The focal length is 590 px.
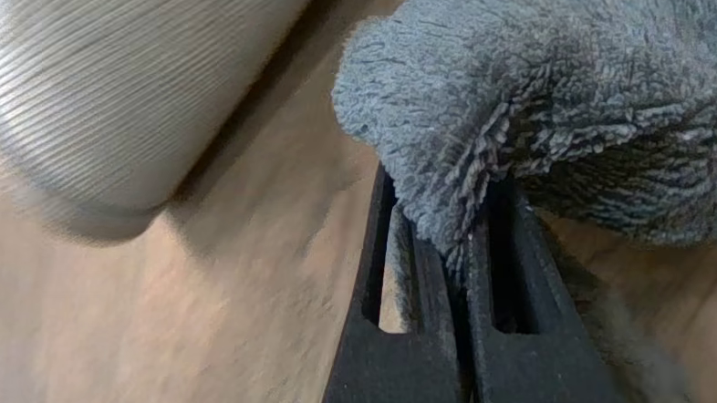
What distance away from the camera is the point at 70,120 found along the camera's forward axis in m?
0.241

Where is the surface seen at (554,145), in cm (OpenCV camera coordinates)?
(3.6, -1.0, 10.6)

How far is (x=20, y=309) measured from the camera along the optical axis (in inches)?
23.13

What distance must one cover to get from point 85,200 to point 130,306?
0.174 metres

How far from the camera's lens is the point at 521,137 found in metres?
0.103

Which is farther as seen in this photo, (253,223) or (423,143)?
(253,223)

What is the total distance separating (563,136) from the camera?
106mm

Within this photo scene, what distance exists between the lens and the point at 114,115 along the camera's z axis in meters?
0.244

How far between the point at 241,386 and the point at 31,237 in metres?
0.304

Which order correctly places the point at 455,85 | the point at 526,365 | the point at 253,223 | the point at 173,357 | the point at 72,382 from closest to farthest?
the point at 526,365, the point at 455,85, the point at 253,223, the point at 173,357, the point at 72,382

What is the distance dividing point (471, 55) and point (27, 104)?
202 millimetres

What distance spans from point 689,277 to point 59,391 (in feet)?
1.726

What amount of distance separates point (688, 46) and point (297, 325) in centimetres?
24.2

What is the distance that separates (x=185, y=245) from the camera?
14.71 inches

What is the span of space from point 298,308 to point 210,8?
0.162 m

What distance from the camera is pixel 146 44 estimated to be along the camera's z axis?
218mm

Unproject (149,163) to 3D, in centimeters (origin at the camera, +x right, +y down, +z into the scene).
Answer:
(-9.6, -1.8, 27.7)

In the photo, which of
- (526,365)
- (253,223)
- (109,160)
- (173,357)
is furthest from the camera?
(173,357)

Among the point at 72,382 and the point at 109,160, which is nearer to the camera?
the point at 109,160

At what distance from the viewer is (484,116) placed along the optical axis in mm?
98

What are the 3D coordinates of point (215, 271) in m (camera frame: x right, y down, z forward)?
(-0.083, 0.041, 0.356)

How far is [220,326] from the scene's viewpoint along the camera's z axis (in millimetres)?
361

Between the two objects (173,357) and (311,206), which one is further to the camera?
(173,357)
